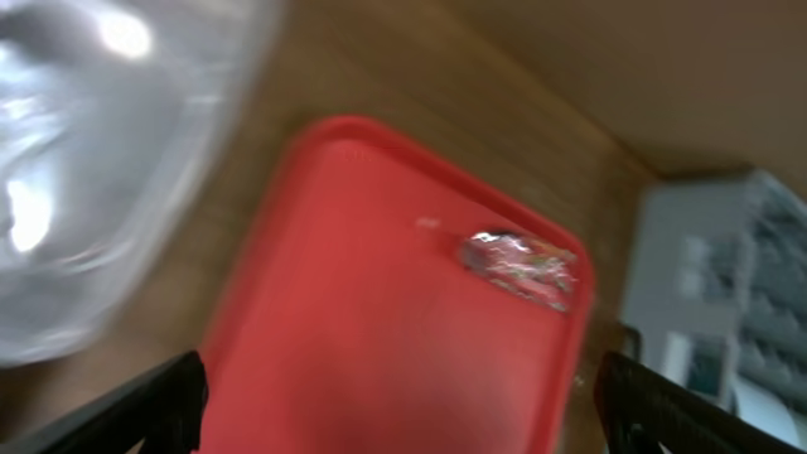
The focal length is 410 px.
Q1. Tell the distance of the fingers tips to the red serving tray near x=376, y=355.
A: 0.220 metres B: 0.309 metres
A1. A: 0.220 metres

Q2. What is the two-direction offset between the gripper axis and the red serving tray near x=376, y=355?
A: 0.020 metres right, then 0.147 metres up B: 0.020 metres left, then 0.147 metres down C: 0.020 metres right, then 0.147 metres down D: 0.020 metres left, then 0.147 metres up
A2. B: 0.020 metres left, then 0.147 metres down

